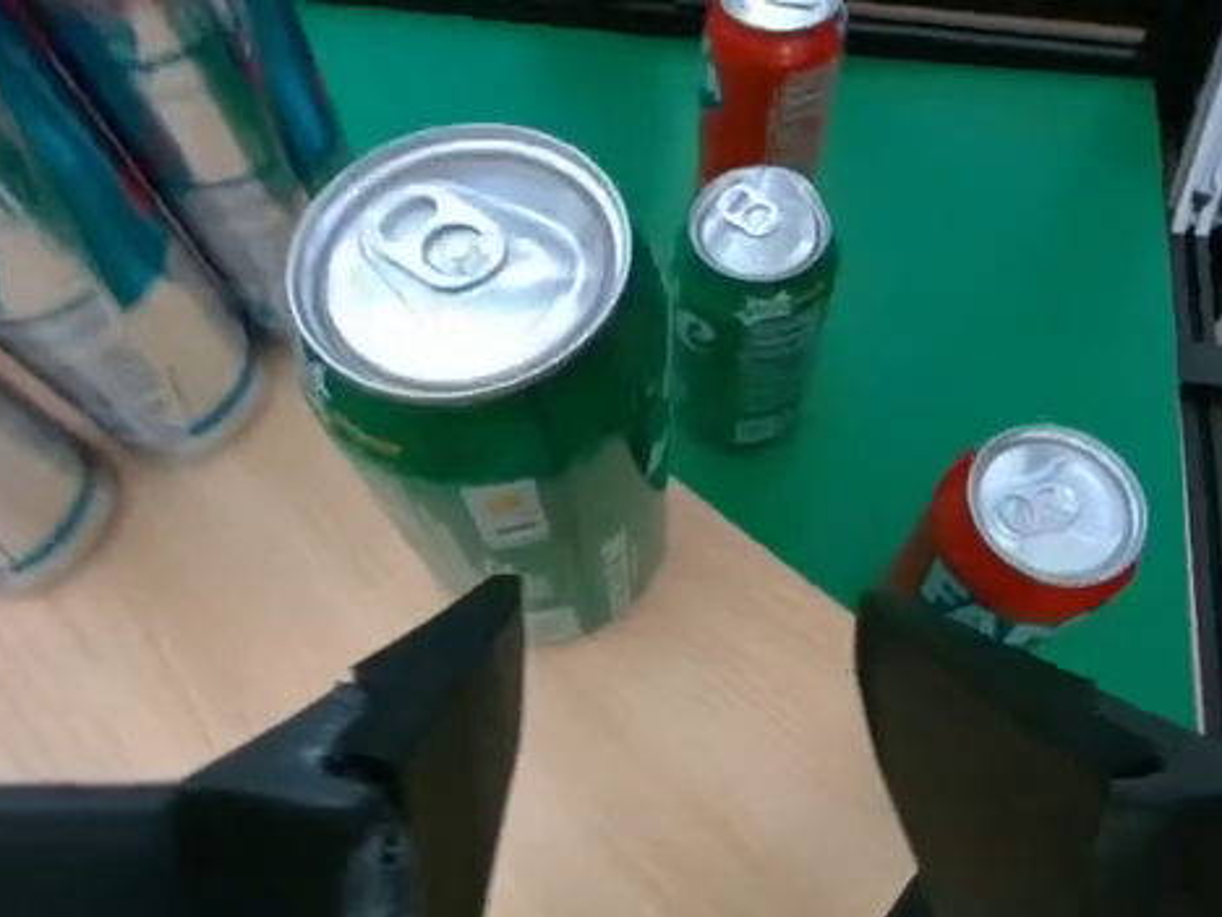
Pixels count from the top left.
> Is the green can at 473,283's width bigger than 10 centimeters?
Nope.
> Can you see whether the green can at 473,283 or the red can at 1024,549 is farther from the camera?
The red can is the more distant one.
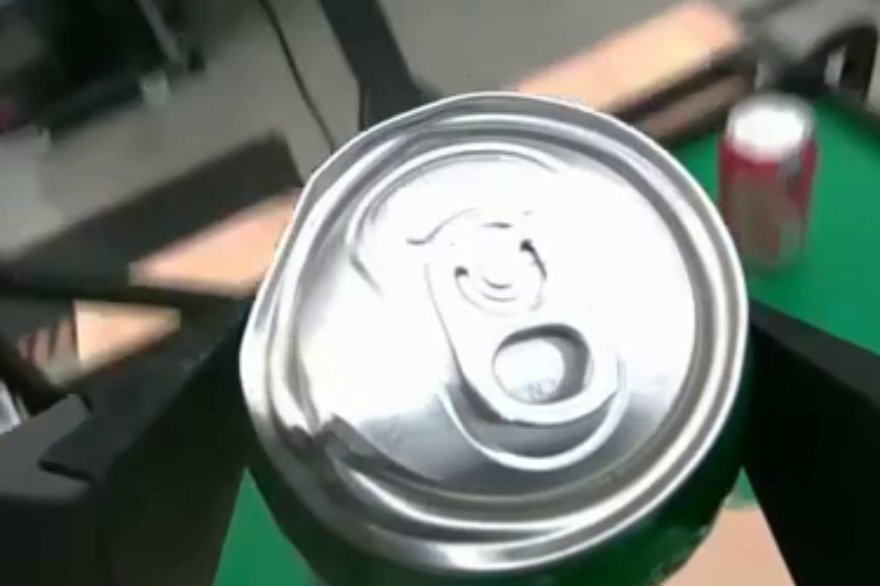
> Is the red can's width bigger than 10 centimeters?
Nope.
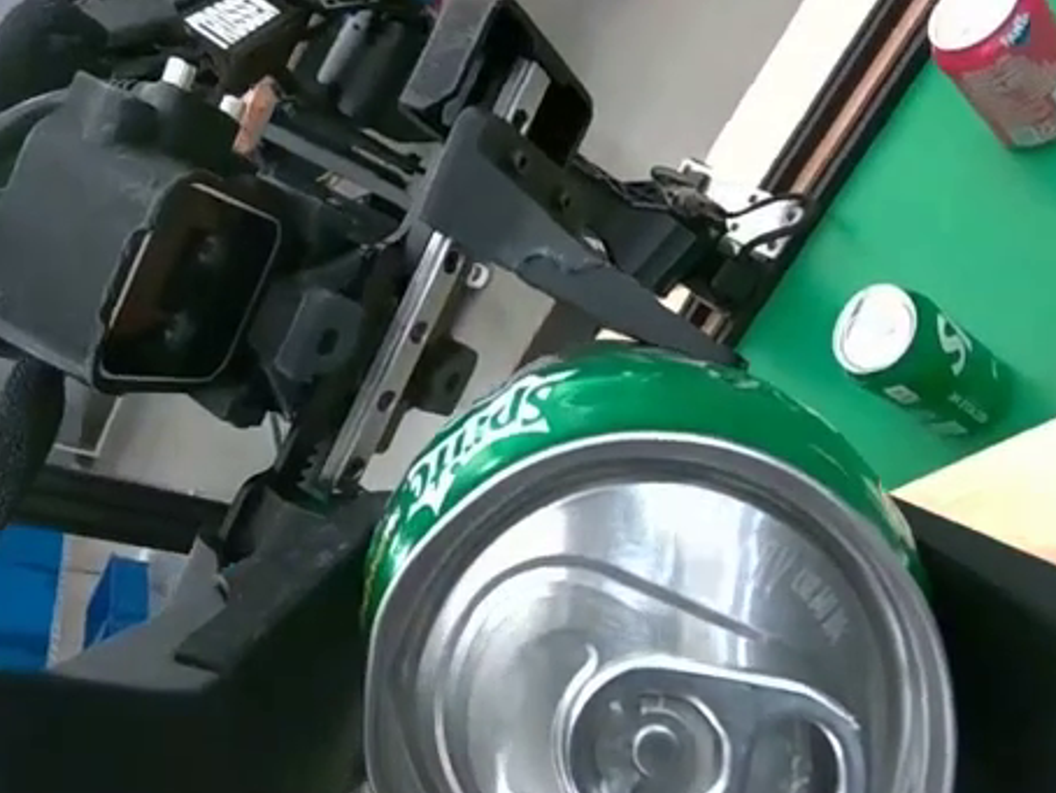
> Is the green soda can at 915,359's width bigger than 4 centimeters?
Yep.
